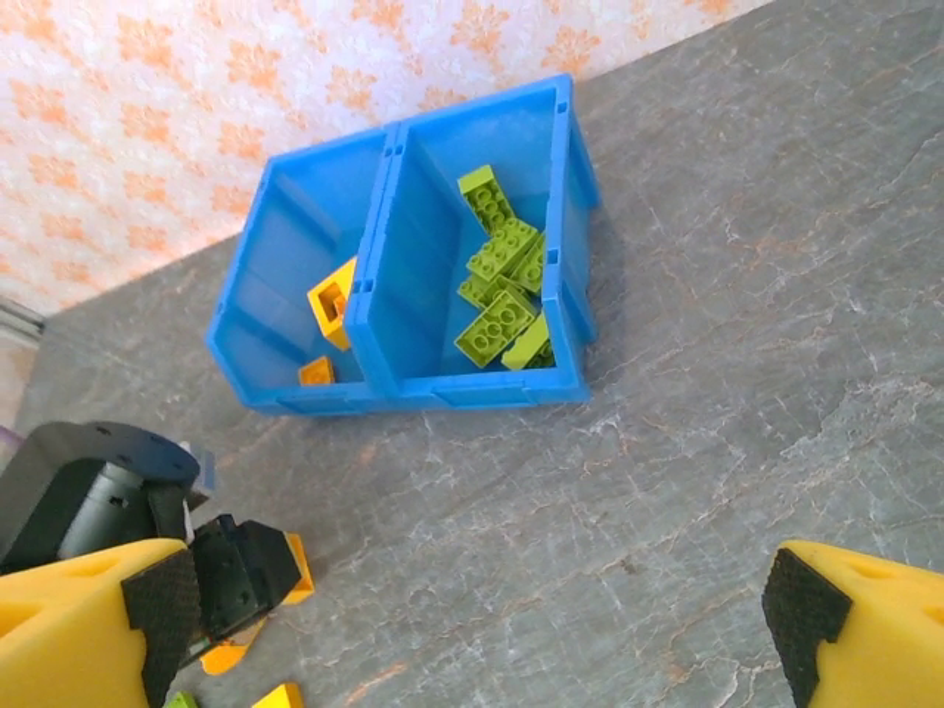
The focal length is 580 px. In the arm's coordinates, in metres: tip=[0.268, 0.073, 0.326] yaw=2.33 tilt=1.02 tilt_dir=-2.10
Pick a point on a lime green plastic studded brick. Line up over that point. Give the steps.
Lime green plastic studded brick: at (506, 317)
Going straight down, the gripper lands at: (696, 637)
Gap right in the picture: about -0.102 m
Gap up in the picture: about 0.231 m
Picture right, in the arm's axes = (cos(yaw), sin(yaw)) = (cos(2.33), sin(2.33)) = (-0.688, 0.725)
Picture up, in the arm's axes = (-sin(yaw), cos(yaw)) = (-0.725, -0.688)
Move = gap right * picture right + gap up * picture up = -0.102 * (-0.688, 0.725) + 0.231 * (-0.725, -0.688) = (-0.097, -0.233) m
New position = tip + move = (0.268, 0.073) + (-0.097, -0.233) = (0.171, -0.160) m
Distance to move = sqrt((-0.097)^2 + (-0.233)^2) = 0.252 m
Lined up already (within 0.02 m)? 0.252 >= 0.02, so no
